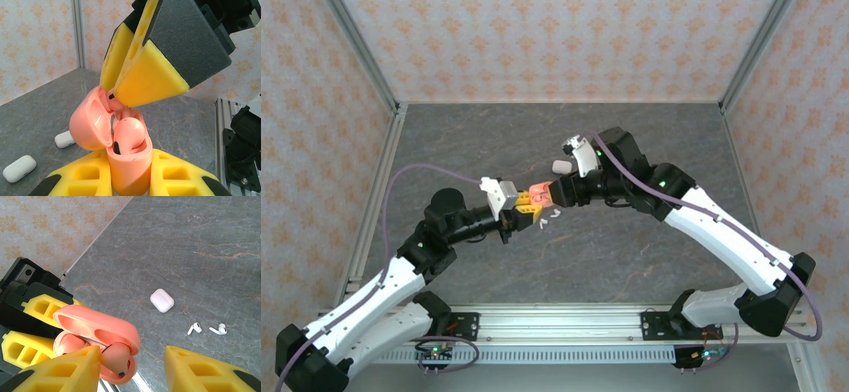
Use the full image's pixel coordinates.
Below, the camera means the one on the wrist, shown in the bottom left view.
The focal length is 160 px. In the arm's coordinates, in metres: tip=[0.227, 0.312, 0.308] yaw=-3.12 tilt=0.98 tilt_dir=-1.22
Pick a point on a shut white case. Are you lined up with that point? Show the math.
Shut white case: pixel (162, 300)
Where the gripper would land if it went straight down: (132, 352)
Gap right in the picture ≈ -0.049 m (measured parallel to the ground, though from here the point appears right of the landing spot)
Gap up in the picture ≈ 0.143 m
Picture right, in the arm's axes = (cos(yaw), sin(yaw)) = (cos(-3.12), sin(-3.12)) = (-1.000, -0.022)
Picture up, in the arm's axes = (-sin(yaw), cos(yaw)) = (0.022, -1.000)
Move = gap right · picture right + gap up · picture up = -0.049 · (-1.000, -0.022) + 0.143 · (0.022, -1.000) = (0.052, -0.142) m
New position = tip + move = (0.227, 0.312) + (0.052, -0.142) = (0.279, 0.170) m
Distance to move = √(0.052² + (-0.142)²) = 0.151 m
Lined up (within 0.02 m)? 0.151 ≥ 0.02, so no
